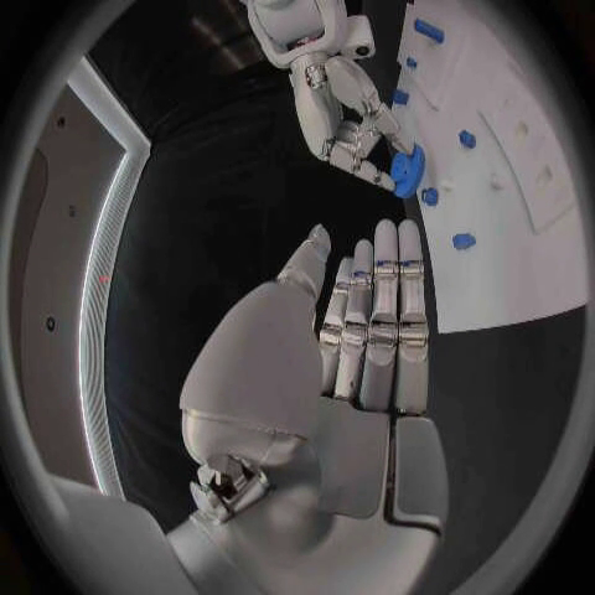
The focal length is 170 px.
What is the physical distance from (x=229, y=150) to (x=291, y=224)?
644 millimetres

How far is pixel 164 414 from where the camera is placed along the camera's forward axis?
0.545m

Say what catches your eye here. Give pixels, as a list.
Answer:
- gear (407, 167)

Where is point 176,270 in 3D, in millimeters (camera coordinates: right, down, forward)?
(-595, -103, 676)

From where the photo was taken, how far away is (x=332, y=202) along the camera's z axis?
630 millimetres

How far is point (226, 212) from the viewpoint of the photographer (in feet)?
2.347

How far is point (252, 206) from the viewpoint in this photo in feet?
2.316

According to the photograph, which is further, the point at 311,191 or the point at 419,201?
the point at 311,191

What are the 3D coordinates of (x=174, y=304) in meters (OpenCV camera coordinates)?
(-0.575, 0.025, 0.638)

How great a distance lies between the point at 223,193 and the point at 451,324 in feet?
3.080

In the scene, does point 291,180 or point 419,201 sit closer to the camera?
point 419,201

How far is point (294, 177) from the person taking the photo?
0.689 meters

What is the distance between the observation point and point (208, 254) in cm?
67.5

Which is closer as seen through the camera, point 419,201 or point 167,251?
point 419,201

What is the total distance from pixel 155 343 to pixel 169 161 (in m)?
1.107

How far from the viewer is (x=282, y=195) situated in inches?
26.87

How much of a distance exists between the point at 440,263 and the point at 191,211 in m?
1.017

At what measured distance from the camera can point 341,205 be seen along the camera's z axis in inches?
24.45
